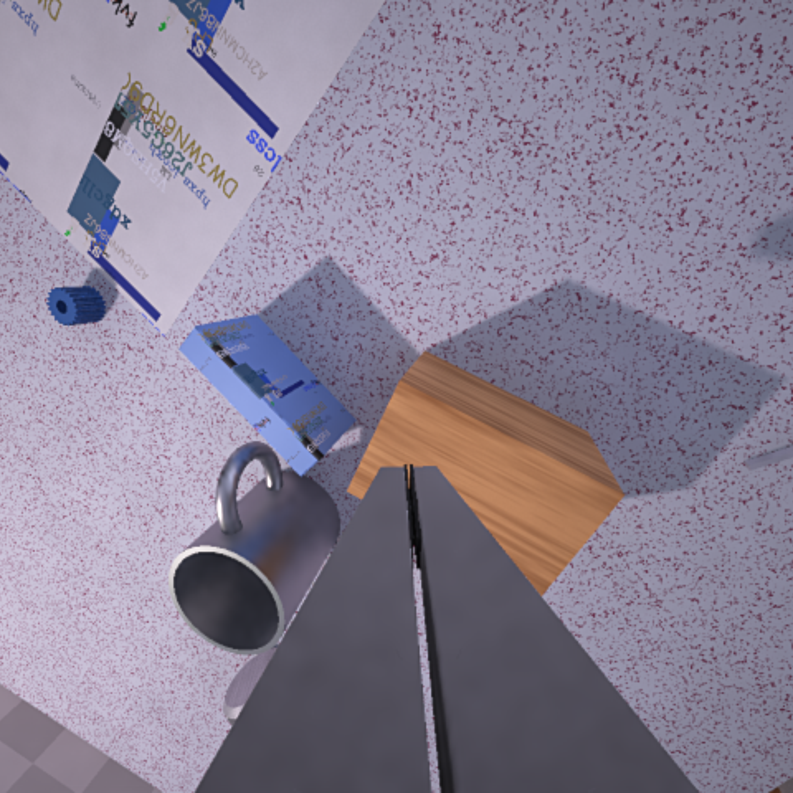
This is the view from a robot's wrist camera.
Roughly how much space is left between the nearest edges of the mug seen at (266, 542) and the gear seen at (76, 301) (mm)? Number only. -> 134
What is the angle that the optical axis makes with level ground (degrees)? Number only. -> 69
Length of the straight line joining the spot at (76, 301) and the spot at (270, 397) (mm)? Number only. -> 152
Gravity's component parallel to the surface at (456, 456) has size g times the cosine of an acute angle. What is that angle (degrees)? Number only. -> 90
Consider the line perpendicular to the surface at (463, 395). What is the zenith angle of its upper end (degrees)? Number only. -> 90
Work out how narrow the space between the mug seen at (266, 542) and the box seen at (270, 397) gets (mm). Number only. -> 19
